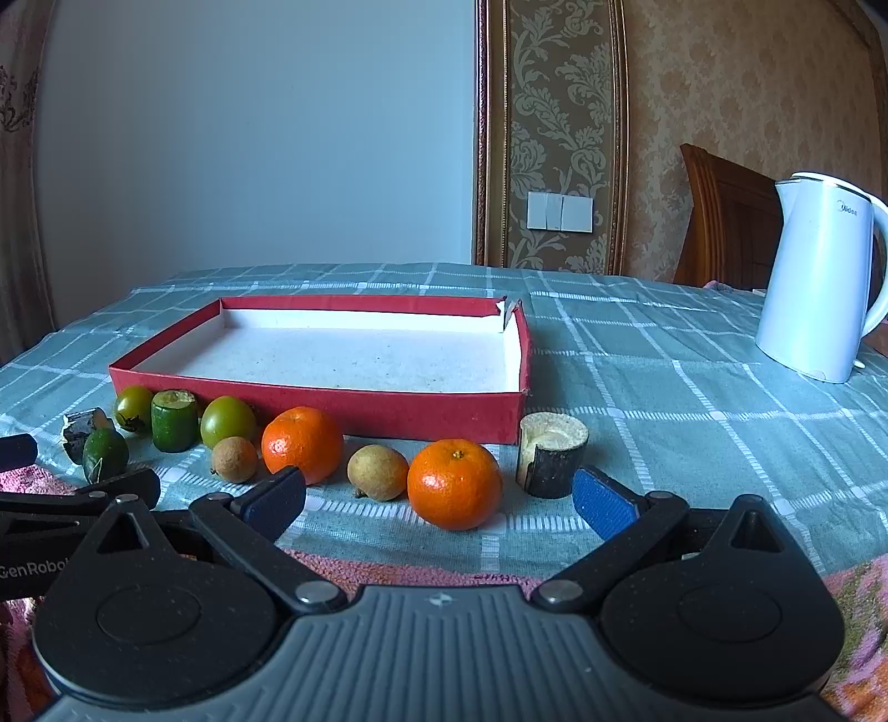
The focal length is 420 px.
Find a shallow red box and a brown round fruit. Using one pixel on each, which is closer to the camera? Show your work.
Shallow red box: pixel (344, 409), depth ≈ 22.9 cm
Brown round fruit: pixel (378, 472), depth ≈ 18.5 cm
Depths: 18.5 < 22.9
Closer to the camera: brown round fruit
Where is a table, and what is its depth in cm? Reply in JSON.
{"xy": [639, 345], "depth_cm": 38.6}
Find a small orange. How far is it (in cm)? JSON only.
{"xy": [455, 484], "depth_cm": 16.5}
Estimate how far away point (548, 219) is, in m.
0.89
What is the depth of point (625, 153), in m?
0.85
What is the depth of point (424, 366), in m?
0.33
